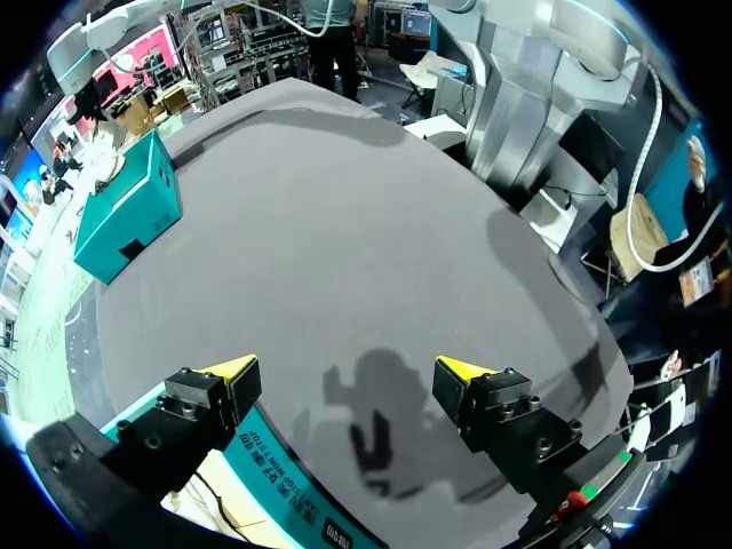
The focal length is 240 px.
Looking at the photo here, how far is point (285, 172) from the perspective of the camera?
490 mm

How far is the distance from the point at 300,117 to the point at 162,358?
0.72m

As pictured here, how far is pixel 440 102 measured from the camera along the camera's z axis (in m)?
1.03

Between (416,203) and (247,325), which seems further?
(416,203)

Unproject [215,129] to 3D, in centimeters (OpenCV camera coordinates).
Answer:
(-49.6, -50.2, 62.3)

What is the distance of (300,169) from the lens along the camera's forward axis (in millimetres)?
493

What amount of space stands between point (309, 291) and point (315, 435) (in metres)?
0.22

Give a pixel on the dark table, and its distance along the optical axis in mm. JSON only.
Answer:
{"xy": [344, 229], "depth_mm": 418}

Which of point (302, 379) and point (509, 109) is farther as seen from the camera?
point (509, 109)

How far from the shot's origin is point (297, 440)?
0.27 metres

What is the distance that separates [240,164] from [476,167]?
77.6 centimetres

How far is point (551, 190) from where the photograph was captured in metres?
0.80

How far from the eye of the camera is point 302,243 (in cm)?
40.7

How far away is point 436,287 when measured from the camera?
0.37 meters

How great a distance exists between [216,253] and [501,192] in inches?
37.11

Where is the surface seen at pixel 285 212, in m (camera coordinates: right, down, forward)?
(-0.139, -0.118, 0.439)

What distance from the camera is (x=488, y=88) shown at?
524 millimetres

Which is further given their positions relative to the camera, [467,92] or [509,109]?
[467,92]
